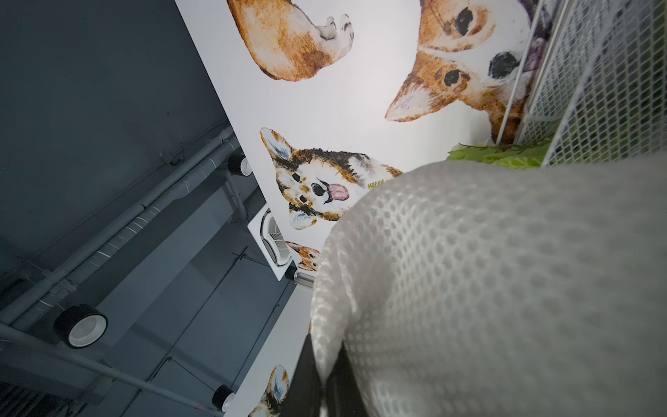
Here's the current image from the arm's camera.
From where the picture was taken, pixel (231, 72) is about 43.4 cm away.
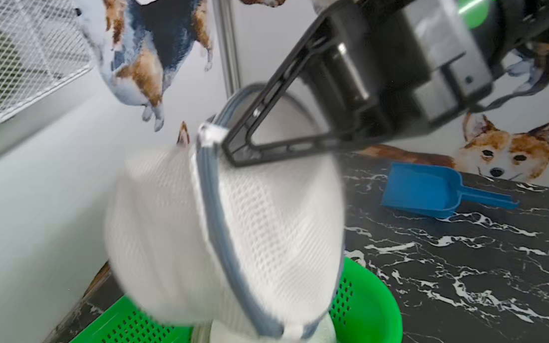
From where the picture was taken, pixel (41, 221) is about 43.6 cm away.
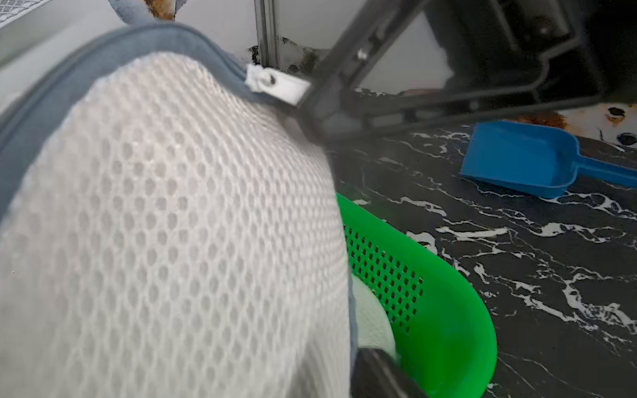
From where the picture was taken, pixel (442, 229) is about 56.0 cm away.
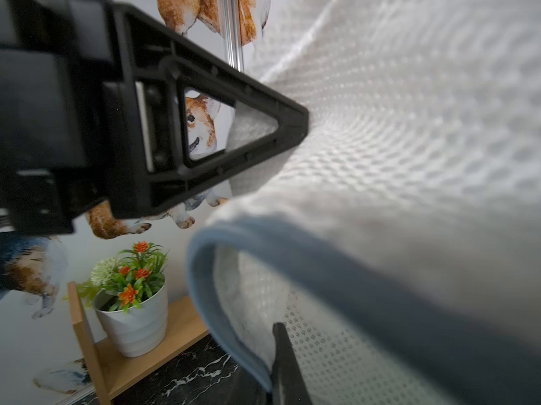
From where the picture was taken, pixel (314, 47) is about 10.2 cm away.
